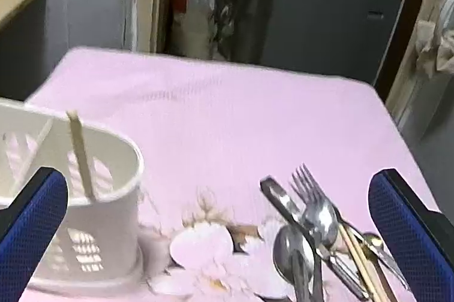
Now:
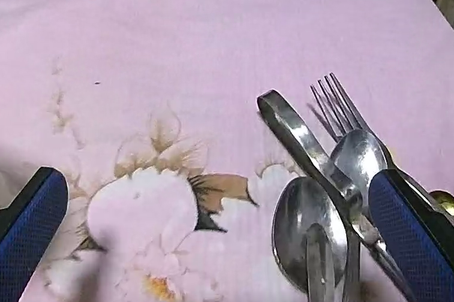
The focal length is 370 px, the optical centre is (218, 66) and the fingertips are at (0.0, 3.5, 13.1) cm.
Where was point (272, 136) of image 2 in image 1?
[269, 203]
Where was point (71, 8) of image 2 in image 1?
[122, 114]
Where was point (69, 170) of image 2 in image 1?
[153, 225]
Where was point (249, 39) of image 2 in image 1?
[250, 139]
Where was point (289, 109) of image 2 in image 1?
[278, 186]
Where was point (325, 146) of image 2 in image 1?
[300, 207]
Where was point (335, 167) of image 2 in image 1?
[306, 219]
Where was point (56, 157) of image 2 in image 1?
[144, 218]
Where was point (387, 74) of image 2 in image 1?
[343, 161]
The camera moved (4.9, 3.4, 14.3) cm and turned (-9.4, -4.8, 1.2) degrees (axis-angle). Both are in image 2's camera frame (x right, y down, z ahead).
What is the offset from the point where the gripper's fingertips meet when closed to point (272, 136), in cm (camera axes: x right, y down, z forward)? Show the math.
Match in image 1: (269, 203)
Lens distortion: too large to triangulate
Depth: about 20.3 cm
Right of the camera = (x - centre x) * depth / focal length = (272 - 218) * 20.3 / 370 = 3.0 cm
Down from the camera = (y - centre y) * depth / focal length = (136 - 66) * 20.3 / 370 = 3.8 cm
From the fingertips = (right, down, depth) - fingertips = (3.0, 3.8, 20.3) - (0.0, 3.5, 13.1) = (3.0, 0.3, 7.2) cm
If I closed now, would that point be between the fingertips? no
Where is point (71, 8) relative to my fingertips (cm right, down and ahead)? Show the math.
Match in image 1: (122, 114)
Lens distortion: too large to triangulate
Depth: about 26.5 cm
Right of the camera: about -11.3 cm
Down from the camera: about -4.5 cm
From the fingertips = (right, down, depth) - fingertips = (-11.3, -4.5, 26.5) - (0.0, 3.5, 13.1) = (-11.3, -8.0, 13.4) cm
If I closed now, would that point be between the fingertips? no
